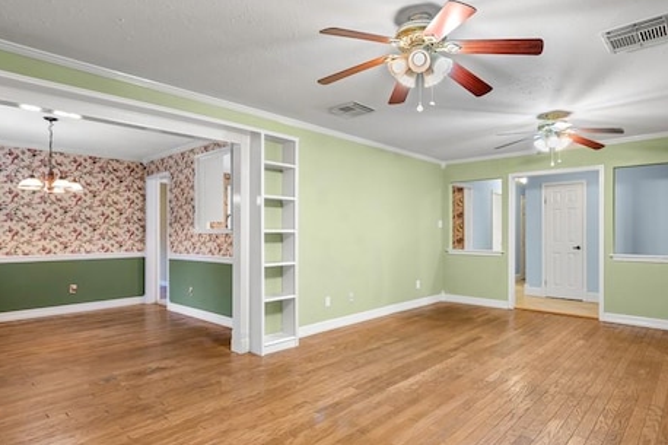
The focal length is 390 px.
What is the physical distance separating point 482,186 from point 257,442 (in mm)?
7585

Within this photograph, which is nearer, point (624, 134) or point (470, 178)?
point (624, 134)

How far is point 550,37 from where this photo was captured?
8.30 feet

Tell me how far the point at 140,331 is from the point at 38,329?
4.66ft

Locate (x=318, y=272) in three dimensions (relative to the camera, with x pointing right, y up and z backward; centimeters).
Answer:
(-16, -64, -500)

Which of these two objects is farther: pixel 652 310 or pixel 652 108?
pixel 652 310

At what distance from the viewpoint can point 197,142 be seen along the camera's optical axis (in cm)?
610

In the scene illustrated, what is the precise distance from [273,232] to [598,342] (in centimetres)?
386

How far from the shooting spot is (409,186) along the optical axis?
6355 millimetres

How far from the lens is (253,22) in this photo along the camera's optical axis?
2.61 meters

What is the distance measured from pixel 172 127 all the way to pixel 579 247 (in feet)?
22.1

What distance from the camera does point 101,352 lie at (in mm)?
4440

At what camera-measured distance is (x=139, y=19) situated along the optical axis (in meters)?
2.66

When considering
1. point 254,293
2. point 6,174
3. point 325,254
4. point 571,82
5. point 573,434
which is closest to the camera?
point 573,434

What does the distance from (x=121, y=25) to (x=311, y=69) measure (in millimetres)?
1245

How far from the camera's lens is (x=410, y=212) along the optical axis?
636 cm

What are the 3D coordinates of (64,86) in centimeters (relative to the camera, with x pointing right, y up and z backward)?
(-194, 98, -323)

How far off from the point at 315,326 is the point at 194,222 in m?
2.64

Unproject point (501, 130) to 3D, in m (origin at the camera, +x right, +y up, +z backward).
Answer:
(2.10, 1.14, -4.79)

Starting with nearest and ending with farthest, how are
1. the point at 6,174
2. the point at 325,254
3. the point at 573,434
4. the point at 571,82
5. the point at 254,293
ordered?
the point at 573,434, the point at 571,82, the point at 254,293, the point at 325,254, the point at 6,174

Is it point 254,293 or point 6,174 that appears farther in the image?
point 6,174

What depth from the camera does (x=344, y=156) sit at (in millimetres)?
5360

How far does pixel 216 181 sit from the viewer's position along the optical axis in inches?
233
